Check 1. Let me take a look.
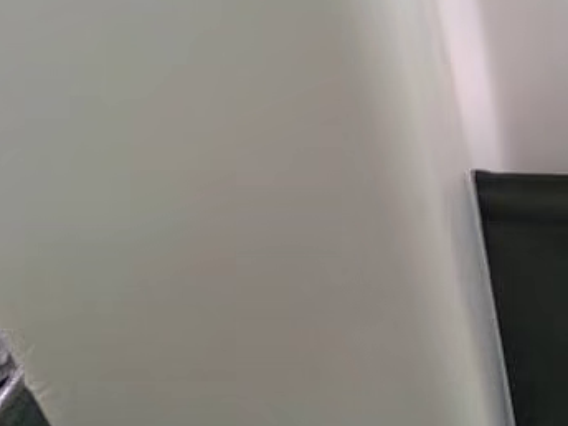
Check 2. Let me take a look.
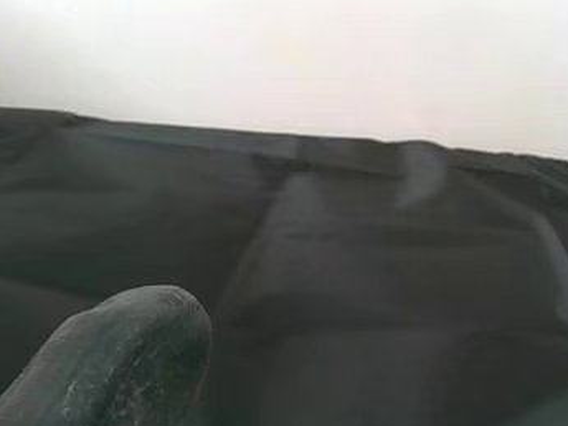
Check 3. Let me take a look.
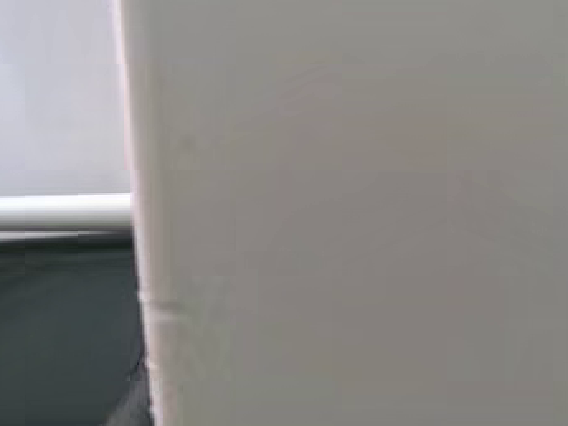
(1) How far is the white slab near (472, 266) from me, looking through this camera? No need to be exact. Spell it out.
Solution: five centimetres
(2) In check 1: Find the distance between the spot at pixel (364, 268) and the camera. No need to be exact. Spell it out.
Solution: six centimetres
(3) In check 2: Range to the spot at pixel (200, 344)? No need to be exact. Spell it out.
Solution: ten centimetres
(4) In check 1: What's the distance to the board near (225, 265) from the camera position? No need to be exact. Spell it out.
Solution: six centimetres
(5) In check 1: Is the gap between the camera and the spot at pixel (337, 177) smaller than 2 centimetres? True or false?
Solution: false
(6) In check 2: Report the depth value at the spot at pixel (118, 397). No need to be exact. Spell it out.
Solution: seven centimetres
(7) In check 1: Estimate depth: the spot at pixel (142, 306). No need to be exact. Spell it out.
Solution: six centimetres
